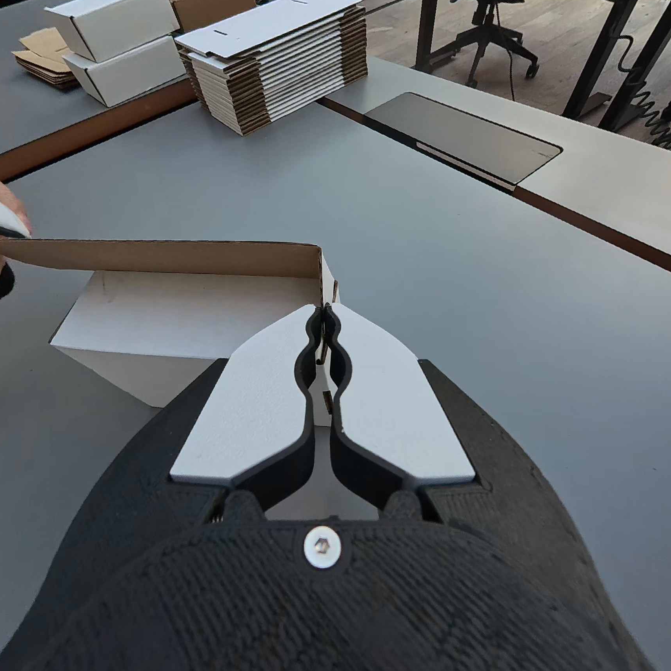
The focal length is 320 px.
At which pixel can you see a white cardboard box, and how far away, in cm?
[174, 317], 16.7 cm

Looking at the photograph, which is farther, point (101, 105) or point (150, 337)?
point (101, 105)

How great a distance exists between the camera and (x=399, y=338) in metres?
0.270

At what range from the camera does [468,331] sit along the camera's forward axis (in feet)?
0.882

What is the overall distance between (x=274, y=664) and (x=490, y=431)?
0.195 feet

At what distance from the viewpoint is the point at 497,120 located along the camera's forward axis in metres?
0.429

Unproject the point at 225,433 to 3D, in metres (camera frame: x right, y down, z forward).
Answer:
(-0.026, 0.022, 0.072)

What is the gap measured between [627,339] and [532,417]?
106 mm

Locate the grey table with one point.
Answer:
(435, 277)

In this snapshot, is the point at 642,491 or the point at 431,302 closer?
the point at 642,491

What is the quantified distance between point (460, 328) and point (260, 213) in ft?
0.853

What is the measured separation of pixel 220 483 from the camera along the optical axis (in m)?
0.063

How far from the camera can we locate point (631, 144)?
0.379 meters

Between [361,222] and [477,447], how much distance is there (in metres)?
0.315

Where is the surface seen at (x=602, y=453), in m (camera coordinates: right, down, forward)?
(0.172, 0.076, 0.216)

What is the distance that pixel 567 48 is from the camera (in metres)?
2.076

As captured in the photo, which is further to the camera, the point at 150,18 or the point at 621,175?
the point at 150,18

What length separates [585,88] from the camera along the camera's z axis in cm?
149.1

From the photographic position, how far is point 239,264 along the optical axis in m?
0.164
